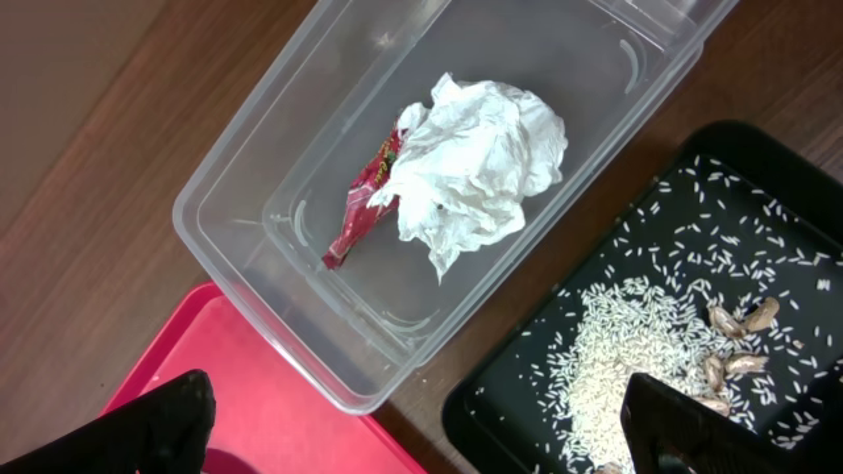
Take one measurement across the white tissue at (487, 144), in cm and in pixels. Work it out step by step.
True size ≈ 13.1 cm
Opposite edges: (400, 228), (538, 97)
Apparent size = √((538 − 400)² + (228 − 97)²) = 190 px
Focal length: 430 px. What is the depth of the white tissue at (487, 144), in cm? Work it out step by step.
Depth = focal length × true size ÷ apparent size = 430 × 13.1 ÷ 190 = 29.6 cm
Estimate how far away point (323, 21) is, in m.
0.262
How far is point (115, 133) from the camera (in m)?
0.428
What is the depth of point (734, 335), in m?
0.276
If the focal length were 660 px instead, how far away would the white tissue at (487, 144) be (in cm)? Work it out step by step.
Depth = focal length × true size ÷ apparent size = 660 × 13.1 ÷ 190 = 45.5 cm
